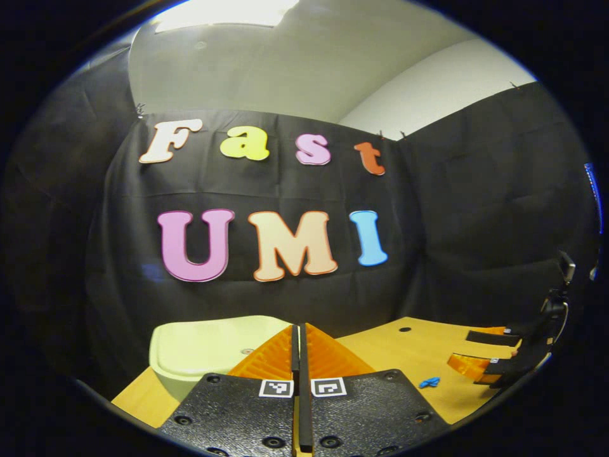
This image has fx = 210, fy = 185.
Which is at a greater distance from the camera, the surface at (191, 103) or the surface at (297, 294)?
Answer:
As for the surface at (191, 103) and the surface at (297, 294), the farther away is the surface at (191, 103).
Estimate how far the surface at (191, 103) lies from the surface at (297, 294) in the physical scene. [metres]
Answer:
Straight-line distance, the surface at (297, 294) to the surface at (191, 103): 2.388 meters.
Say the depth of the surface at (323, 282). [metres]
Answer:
From the viewpoint of this photo, the surface at (323, 282) is 0.760 meters away.
